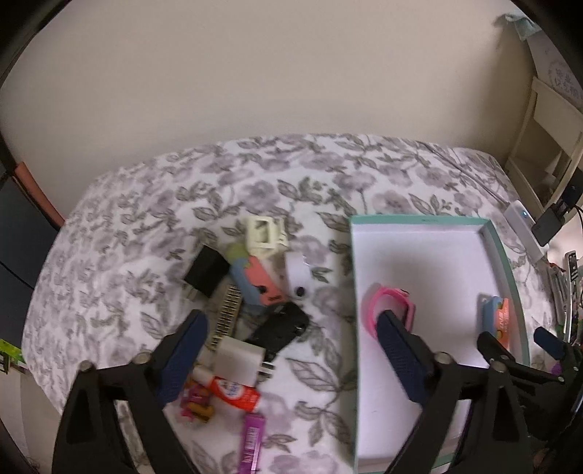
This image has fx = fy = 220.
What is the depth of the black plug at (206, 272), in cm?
25.0
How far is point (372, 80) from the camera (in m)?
0.328
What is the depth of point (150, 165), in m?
0.484
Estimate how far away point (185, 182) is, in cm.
40.2
